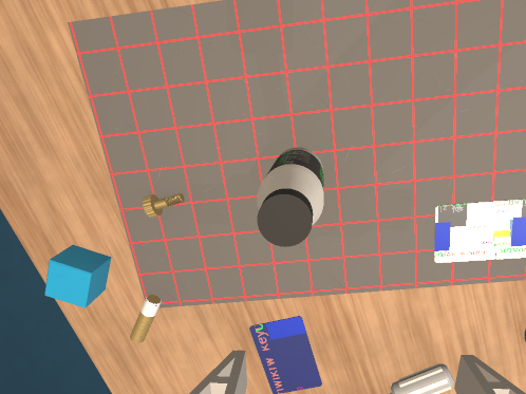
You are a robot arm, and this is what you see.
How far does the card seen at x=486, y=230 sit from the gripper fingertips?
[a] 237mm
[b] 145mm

a

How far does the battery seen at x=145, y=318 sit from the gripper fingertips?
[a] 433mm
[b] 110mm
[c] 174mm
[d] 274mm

d

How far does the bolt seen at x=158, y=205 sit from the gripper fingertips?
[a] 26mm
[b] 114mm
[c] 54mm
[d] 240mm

d

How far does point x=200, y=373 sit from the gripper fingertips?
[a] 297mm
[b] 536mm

a

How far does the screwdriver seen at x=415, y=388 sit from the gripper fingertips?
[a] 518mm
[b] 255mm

b

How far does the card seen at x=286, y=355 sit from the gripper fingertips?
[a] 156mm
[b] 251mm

b

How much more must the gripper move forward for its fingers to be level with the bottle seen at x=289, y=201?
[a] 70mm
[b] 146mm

a

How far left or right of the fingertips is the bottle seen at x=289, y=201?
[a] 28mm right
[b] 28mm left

b

